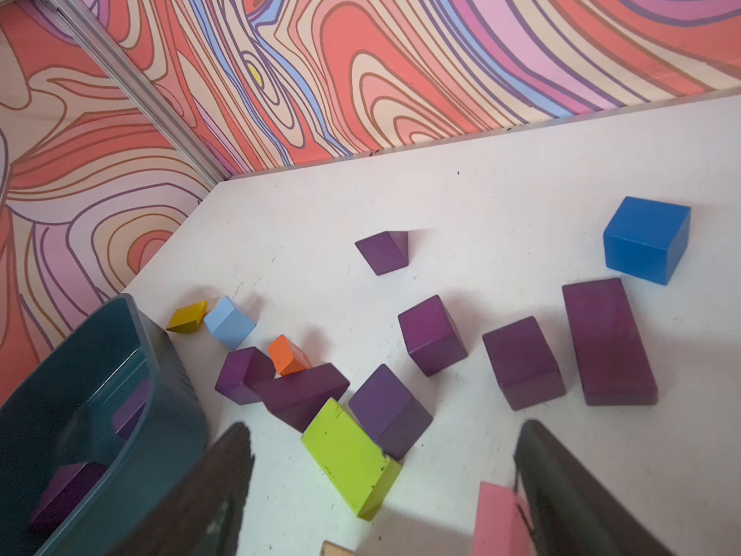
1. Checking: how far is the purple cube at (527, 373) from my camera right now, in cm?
17 cm
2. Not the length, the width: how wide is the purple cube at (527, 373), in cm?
3 cm
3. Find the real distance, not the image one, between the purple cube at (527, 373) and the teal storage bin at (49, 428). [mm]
483 mm
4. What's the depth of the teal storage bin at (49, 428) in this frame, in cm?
37 cm
